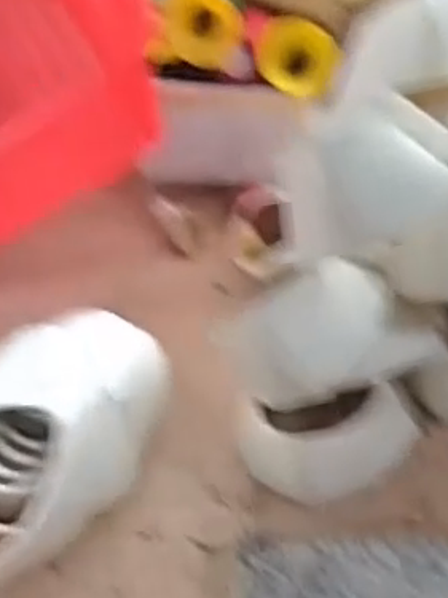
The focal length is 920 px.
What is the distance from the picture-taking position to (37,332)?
0.586 m

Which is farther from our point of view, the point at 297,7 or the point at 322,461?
the point at 297,7

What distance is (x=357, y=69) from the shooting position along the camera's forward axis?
0.695m

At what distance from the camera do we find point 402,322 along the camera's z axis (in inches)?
22.52

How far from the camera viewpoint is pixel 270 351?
1.671ft

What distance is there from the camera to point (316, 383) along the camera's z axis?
518 millimetres

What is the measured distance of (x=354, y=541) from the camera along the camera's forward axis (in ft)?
1.735

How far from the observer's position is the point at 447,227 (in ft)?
1.673

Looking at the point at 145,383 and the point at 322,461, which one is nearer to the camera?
the point at 322,461

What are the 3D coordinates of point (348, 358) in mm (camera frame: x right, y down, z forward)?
(73, 35, 536)

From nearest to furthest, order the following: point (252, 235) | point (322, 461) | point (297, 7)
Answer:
point (322, 461) → point (252, 235) → point (297, 7)

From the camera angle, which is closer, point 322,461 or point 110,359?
point 322,461

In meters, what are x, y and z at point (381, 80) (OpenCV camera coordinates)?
(0.120, -0.166, 0.687)

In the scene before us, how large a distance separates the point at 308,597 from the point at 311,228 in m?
0.200

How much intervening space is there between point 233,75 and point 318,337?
0.355 m

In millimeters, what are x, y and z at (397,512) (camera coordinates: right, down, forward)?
(106, 130, 556)

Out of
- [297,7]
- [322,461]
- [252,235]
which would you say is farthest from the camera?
[297,7]

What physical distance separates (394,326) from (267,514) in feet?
0.460

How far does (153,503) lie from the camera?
58.1 centimetres

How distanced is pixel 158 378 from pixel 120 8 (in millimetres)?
282

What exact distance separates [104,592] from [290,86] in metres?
0.464

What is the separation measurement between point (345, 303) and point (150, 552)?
18.4cm

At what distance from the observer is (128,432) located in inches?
23.01
